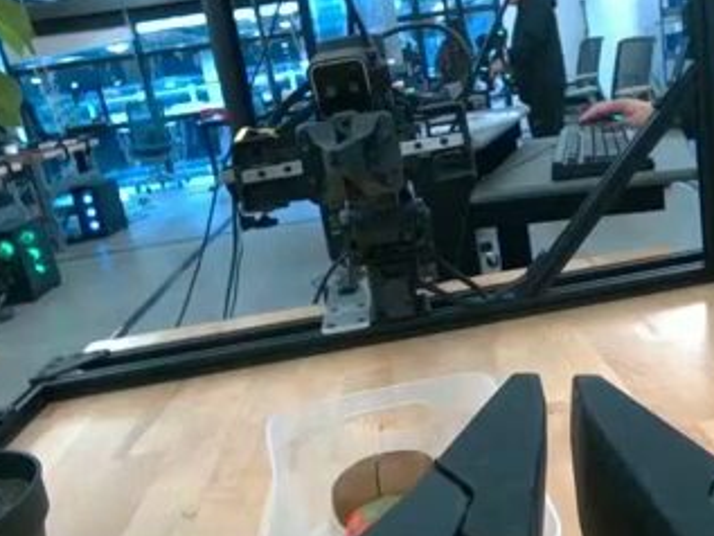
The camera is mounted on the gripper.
measured depth of the spot at <309, 320> - 834 mm
the kiwi at <375, 483> camera distance - 426 mm
farther target (the spot at <93, 402>, the spot at <298, 440>) - the spot at <93, 402>
depth gap the spot at <179, 163> vs the spot at <460, 287> - 4552 mm
the spot at <86, 291> camera range - 4945 mm
camera range to the spot at <118, 170> - 5506 mm
real distance the spot at <309, 320> to the kiwi at <375, 483> - 417 mm
direct distance the spot at <298, 440>–the spot at <86, 291> - 4639 mm
